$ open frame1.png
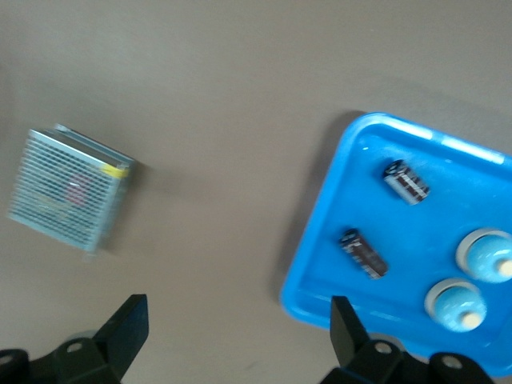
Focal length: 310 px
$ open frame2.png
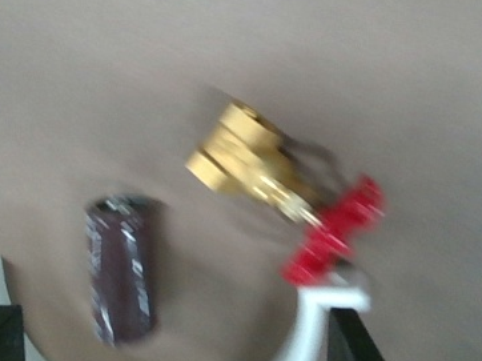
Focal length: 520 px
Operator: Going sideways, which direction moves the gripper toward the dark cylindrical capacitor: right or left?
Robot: left
